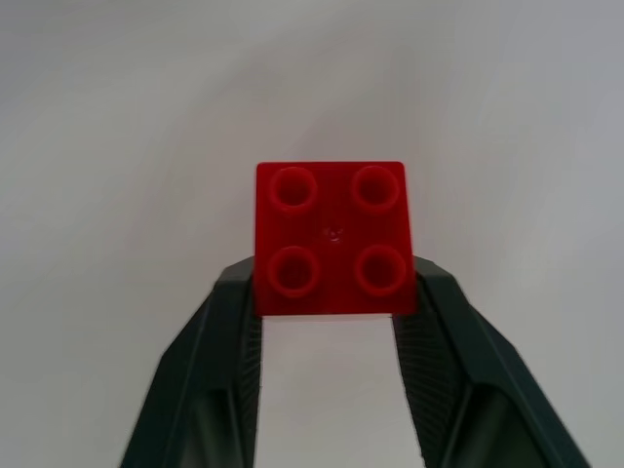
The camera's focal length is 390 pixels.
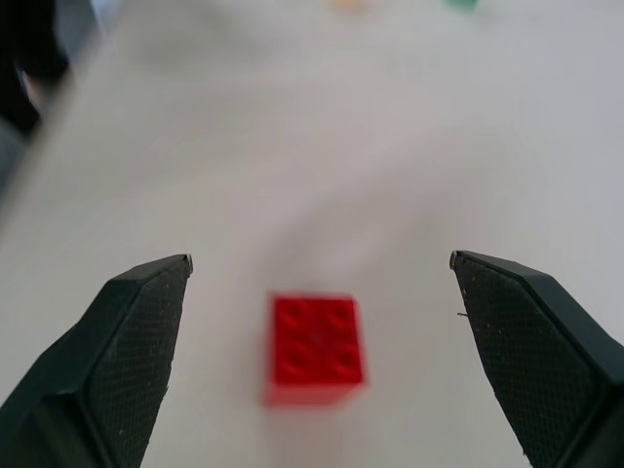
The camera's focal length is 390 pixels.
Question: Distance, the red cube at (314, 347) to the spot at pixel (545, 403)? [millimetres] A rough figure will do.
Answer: I get 74 mm.

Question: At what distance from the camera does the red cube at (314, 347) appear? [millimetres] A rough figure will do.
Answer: Estimated at 128 mm.

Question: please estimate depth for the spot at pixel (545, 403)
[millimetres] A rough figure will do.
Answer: Roughly 66 mm.

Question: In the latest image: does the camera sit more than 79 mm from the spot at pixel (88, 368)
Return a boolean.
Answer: false

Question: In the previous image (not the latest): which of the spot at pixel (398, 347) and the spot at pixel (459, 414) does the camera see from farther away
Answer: The spot at pixel (398, 347) is more distant.

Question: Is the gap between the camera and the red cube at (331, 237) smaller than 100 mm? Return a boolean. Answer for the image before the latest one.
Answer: true

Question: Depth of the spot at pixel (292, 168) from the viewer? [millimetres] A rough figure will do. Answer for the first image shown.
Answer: The spot at pixel (292, 168) sits about 78 mm away.

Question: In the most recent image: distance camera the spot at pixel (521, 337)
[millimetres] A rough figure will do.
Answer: I'd say 73 mm.

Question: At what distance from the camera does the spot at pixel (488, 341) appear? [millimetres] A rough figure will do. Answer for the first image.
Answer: It's 62 mm away.

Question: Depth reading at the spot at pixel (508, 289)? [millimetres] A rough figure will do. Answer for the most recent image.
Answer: 77 mm or so.

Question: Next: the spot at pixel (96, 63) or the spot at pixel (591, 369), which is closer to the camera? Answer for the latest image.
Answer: The spot at pixel (591, 369) is in front.

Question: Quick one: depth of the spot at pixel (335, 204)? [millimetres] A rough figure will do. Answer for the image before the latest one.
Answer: 78 mm, roughly.

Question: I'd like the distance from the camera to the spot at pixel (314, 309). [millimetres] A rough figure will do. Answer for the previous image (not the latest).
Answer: It's roughly 74 mm from the lens.

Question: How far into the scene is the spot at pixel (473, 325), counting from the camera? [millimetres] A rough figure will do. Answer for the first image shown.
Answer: Estimated at 64 mm.

